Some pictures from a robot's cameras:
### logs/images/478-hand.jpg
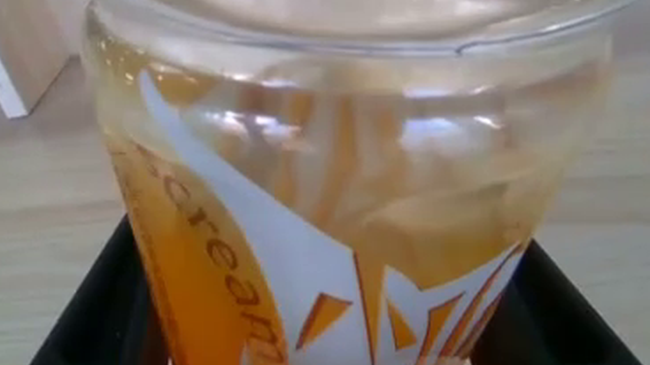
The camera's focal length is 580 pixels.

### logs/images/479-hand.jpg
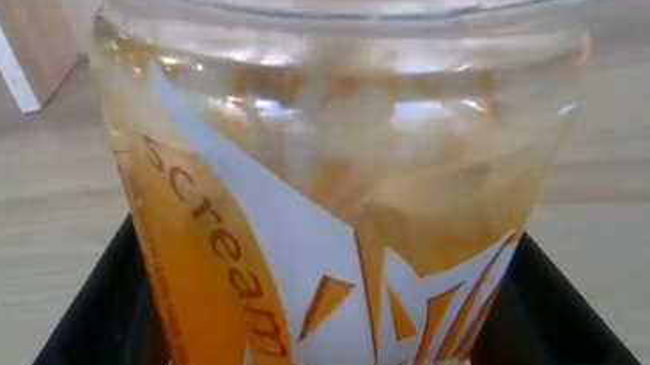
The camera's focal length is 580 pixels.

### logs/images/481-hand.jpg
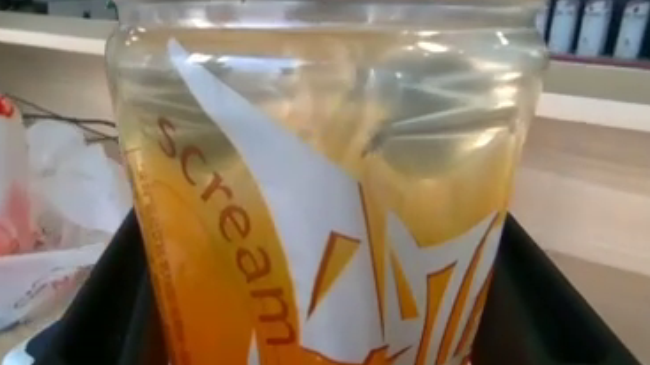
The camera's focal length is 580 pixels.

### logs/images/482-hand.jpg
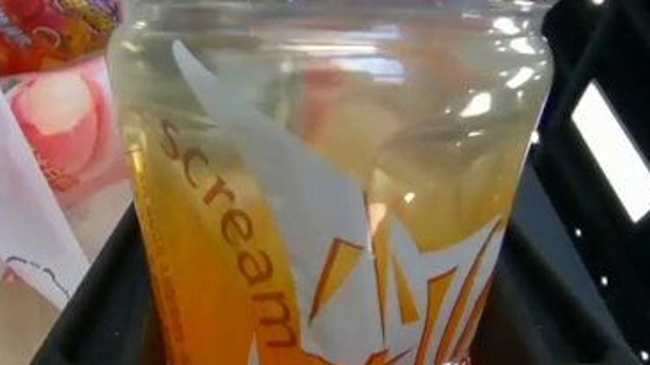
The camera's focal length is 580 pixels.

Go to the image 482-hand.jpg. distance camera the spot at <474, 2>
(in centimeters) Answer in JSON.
{"value_cm": 7.7}
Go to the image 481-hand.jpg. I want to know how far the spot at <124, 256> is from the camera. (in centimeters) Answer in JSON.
{"value_cm": 9.7}
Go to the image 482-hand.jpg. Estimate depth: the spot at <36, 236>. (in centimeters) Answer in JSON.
{"value_cm": 22.7}
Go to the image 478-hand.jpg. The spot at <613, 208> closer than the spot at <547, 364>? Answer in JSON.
{"value": false}
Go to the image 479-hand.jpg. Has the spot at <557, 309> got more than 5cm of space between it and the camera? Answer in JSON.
{"value": true}
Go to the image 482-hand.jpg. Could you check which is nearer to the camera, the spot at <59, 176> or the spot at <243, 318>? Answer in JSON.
{"value": "spot at <243, 318>"}
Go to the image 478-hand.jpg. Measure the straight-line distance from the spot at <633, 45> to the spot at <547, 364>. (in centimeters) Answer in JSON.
{"value_cm": 35.0}
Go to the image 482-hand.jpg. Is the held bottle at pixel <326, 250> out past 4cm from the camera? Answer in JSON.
{"value": true}
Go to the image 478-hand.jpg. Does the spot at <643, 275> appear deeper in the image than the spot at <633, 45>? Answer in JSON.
{"value": false}
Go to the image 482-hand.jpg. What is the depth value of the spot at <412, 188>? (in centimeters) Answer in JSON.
{"value_cm": 7.6}
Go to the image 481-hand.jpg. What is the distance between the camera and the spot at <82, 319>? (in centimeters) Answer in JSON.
{"value_cm": 8.4}
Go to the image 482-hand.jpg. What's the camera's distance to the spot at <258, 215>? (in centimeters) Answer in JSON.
{"value_cm": 7.5}
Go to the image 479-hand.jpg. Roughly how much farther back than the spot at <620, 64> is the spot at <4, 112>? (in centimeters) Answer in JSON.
{"value_cm": 9.3}
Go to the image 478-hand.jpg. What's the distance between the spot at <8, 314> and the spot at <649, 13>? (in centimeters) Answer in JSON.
{"value_cm": 42.5}
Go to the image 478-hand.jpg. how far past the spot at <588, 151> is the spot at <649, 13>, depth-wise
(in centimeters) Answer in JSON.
{"value_cm": 10.2}
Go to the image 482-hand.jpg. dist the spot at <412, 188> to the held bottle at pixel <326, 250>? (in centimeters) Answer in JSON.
{"value_cm": 1.3}
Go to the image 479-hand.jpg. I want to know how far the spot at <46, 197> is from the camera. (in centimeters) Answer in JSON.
{"value_cm": 36.1}
